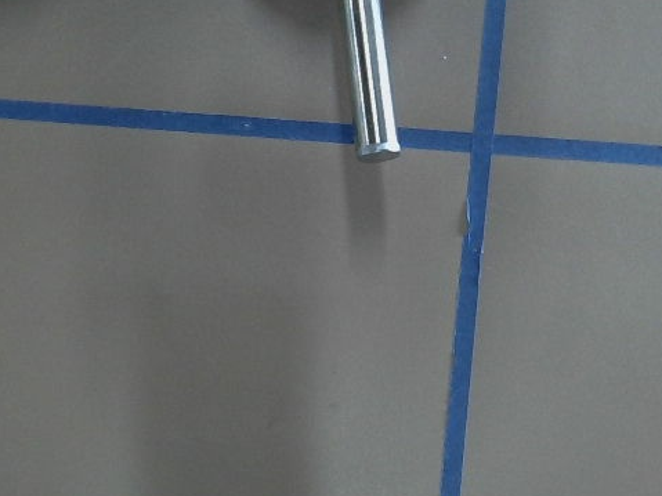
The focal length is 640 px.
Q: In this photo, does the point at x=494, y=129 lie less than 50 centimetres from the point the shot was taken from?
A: yes
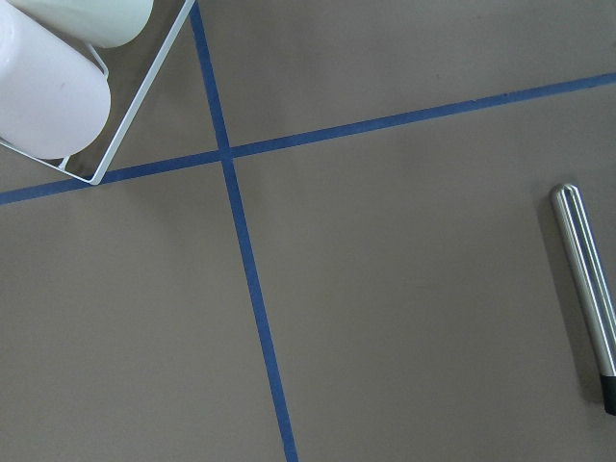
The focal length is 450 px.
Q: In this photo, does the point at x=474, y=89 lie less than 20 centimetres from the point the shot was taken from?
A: no
